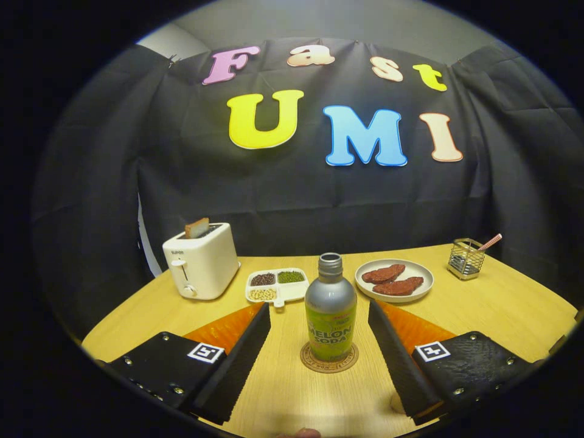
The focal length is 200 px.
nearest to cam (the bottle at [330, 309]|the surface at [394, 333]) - The surface at [394, 333]
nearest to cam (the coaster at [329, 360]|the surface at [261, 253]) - The coaster at [329, 360]
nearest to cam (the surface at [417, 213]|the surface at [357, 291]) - The surface at [357, 291]
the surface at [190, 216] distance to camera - 71.9 centimeters
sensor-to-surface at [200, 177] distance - 68.8 centimeters
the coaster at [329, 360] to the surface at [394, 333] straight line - 19.3 centimeters
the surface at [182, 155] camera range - 67.1 centimeters
